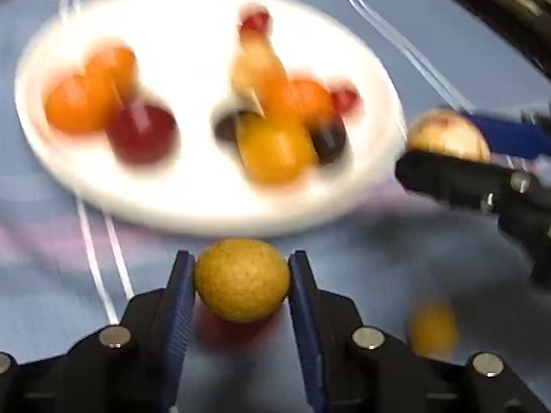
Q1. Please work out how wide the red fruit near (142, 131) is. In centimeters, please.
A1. 3.6 centimeters

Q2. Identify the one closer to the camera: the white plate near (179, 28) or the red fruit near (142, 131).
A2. The red fruit is in front.

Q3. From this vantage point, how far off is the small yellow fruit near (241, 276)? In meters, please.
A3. Maybe 0.107 meters.

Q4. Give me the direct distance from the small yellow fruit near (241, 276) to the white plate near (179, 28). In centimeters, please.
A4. I get 26.4 centimeters.

